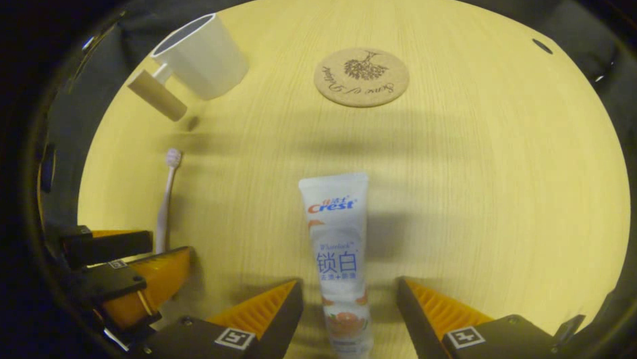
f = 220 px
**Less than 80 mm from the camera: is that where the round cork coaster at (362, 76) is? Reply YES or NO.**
NO

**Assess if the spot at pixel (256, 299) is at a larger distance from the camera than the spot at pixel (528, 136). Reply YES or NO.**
NO

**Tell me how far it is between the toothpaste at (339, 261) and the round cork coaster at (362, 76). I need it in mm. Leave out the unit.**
187

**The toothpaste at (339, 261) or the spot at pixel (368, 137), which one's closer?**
toothpaste at (339, 261)

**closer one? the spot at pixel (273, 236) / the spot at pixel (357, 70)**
spot at pixel (273, 236)

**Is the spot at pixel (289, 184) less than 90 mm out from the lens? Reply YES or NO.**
NO

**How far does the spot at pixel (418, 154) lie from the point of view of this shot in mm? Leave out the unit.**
158

